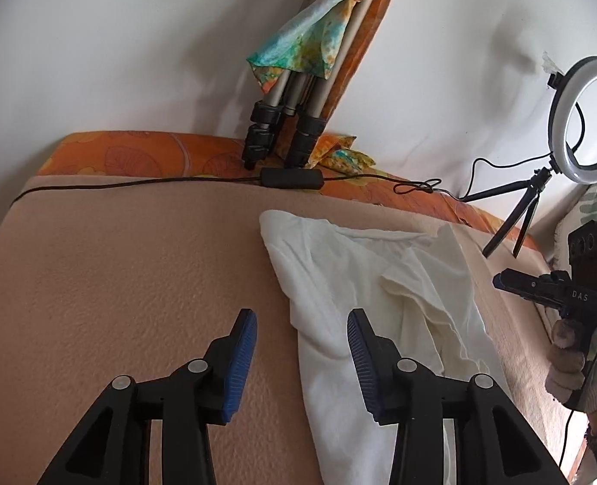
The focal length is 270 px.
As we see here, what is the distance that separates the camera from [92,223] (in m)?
0.173

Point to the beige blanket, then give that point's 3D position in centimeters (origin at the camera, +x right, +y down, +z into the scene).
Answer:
(135,283), at (-11.5, 2.9, 16.0)

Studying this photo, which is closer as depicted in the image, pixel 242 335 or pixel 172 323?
pixel 242 335

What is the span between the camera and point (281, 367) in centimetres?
15.9

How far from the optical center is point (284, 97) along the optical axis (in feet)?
0.779

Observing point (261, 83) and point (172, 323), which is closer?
point (172, 323)

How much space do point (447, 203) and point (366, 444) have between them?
1.410 ft

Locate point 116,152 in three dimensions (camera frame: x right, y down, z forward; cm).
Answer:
(-21.3, -10.6, 24.2)

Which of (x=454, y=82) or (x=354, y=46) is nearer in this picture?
(x=354, y=46)

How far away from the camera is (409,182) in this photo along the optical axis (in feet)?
1.342

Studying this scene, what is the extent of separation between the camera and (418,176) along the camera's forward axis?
42.0 cm

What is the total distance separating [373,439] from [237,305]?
131 millimetres

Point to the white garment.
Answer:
(351, 306)

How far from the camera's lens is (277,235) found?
0.199m

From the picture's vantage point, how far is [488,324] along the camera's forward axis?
9.93 inches

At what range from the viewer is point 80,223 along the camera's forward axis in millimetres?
169

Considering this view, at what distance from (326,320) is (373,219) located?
0.534ft

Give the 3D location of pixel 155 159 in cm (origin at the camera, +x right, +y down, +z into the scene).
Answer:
(-15.9, -9.2, 25.3)

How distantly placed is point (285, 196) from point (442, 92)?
276 mm
